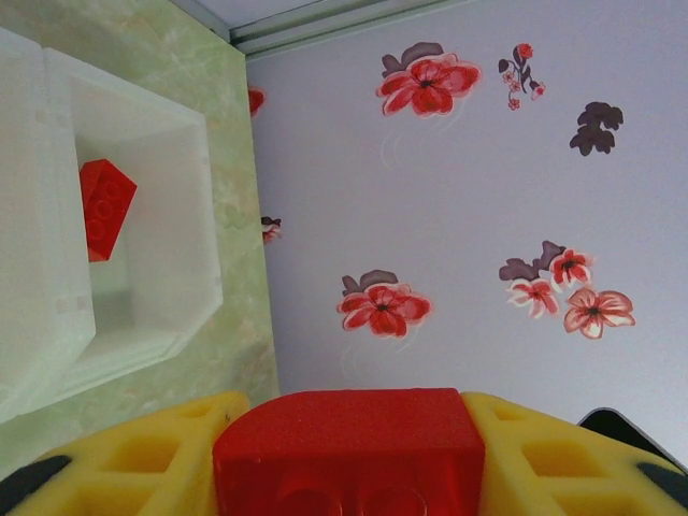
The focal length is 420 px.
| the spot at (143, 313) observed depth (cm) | 32.7 |
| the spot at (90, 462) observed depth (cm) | 6.2 |
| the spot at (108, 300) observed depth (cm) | 30.9 |
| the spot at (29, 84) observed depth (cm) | 19.1 |
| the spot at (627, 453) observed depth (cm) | 6.5 |
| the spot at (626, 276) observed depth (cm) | 44.7 |
